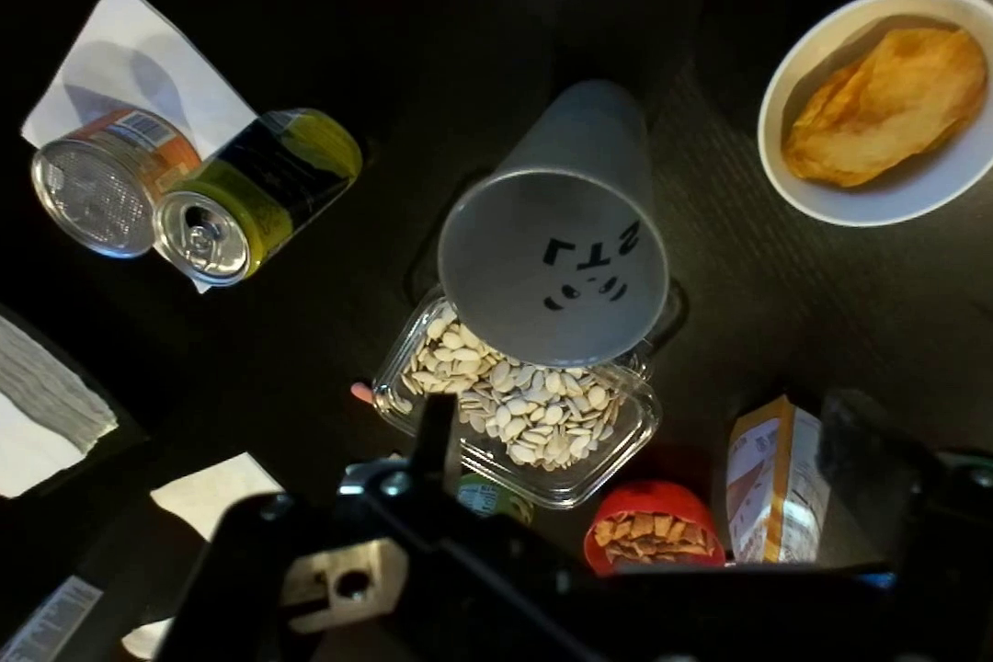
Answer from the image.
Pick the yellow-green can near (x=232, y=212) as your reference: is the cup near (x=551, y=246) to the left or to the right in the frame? Right
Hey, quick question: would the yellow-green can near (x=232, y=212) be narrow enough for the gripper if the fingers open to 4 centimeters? No
